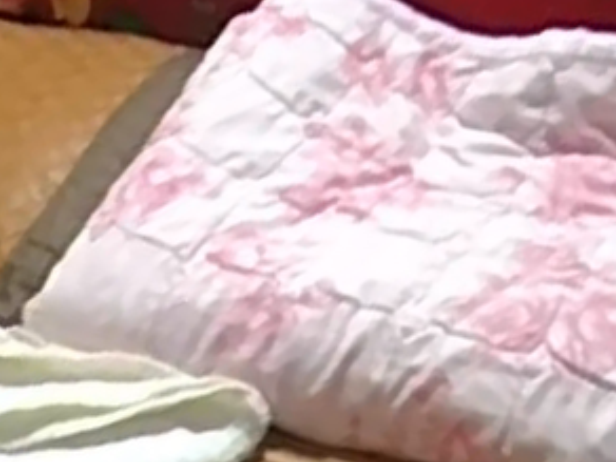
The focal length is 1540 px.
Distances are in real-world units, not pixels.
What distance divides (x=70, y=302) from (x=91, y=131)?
0.652 ft

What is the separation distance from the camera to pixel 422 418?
2.721 feet

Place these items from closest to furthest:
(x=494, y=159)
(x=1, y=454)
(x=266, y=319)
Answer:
(x=1, y=454)
(x=266, y=319)
(x=494, y=159)

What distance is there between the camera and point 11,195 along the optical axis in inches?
39.78

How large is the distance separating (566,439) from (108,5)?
0.620 m

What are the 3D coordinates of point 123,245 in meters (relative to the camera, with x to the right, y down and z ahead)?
(-0.110, 0.009, 0.914)

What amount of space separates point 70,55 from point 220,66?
193 millimetres

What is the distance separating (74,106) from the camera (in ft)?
3.604

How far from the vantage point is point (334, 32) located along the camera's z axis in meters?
1.065

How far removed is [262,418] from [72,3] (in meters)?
0.531

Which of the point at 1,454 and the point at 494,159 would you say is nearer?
the point at 1,454

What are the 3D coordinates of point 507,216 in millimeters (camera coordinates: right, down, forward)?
(120, -8, 948)

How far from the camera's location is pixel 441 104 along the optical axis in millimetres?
1053

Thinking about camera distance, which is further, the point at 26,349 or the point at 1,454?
the point at 26,349

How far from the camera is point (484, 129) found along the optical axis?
1024mm

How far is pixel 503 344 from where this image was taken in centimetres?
84.1

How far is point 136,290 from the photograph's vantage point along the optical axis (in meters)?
0.892

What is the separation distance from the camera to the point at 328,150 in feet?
3.266

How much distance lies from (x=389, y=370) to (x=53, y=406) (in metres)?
0.183

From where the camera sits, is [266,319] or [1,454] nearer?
[1,454]

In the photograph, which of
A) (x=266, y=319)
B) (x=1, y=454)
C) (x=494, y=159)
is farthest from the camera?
(x=494, y=159)

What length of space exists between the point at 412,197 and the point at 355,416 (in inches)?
6.89

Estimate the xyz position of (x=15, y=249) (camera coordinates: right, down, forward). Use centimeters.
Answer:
(-18.6, 1.2, 97.3)
